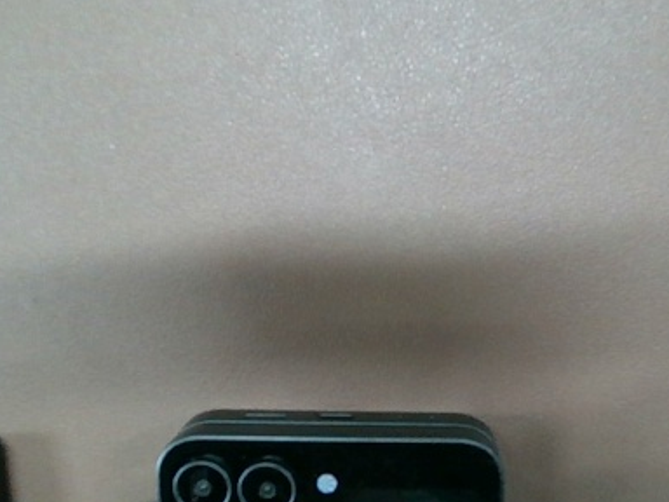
What's the depth to the point at (535, 440)?
Options: 59.9 centimeters | 122.0 centimeters | 14.5 centimeters | 29.5 centimeters
Answer: 14.5 centimeters
Please report the distance between the lens and the point at (412, 175).
Options: 22.7 centimeters | 14.0 centimeters
Answer: 14.0 centimeters
what is distance of the point at (600, 16) to the camera
Options: 4.2 centimeters | 6.2 centimeters | 9.0 centimeters | 13.3 centimeters
Answer: 13.3 centimeters
In this picture, how far from the camera is the point at (617, 413)?
Options: 44.8 centimeters | 14.2 centimeters | 25.2 centimeters
Answer: 14.2 centimeters
Let me know the depth of the point at (575, 164).
Options: 13.7 centimeters | 8.3 centimeters
Answer: 13.7 centimeters
Find the distance between the point at (171, 440) and the camera.
Options: 15.3 centimeters | 46.1 centimeters | 80.1 centimeters | 26.5 centimeters
Answer: 15.3 centimeters
